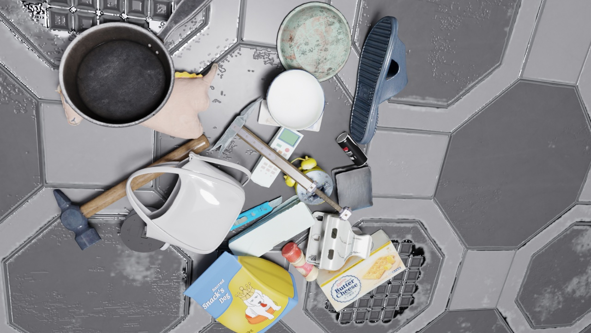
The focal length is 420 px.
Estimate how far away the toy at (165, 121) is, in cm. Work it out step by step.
Opposite edges: (59, 95), (218, 68)
Actual span parallel to the image plane ≈ 29.8 cm
Span in the image = √((218 − 59)² + (95 − 68)²) = 161 px
Depth = focal length × actual span / span in the image = 420 × 29.8 / 161 = 77.7 cm
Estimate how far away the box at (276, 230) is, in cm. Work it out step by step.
Opposite edges: (235, 254), (307, 206)
Actual span parallel to the image plane ≈ 19.8 cm
Span in the image = √((307 − 235)² + (254 − 206)²) = 87 px
Depth = focal length × actual span / span in the image = 420 × 19.8 / 87 = 95.6 cm
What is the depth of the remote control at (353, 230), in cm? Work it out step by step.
Opposite edges: (312, 237), (361, 231)
Actual span parallel to the image plane ≈ 12.0 cm
Span in the image = √((361 − 312)² + (237 − 231)²) = 49 px
Depth = focal length × actual span / span in the image = 420 × 12.0 / 49 = 102.9 cm
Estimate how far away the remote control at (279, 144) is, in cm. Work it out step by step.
Opposite edges: (291, 130), (256, 184)
Actual span parallel to the image plane ≈ 13.8 cm
Span in the image = √((291 − 256)² + (184 − 130)²) = 64 px
Depth = focal length × actual span / span in the image = 420 × 13.8 / 64 = 90.6 cm
